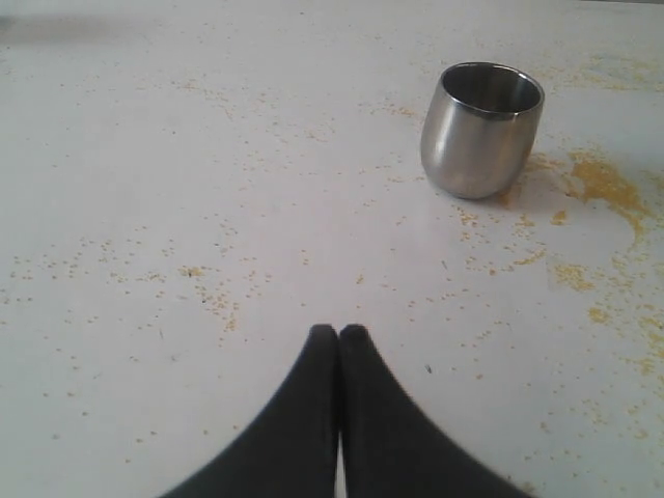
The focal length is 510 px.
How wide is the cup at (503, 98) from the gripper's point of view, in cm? 7 cm
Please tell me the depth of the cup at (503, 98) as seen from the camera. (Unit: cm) 35 cm
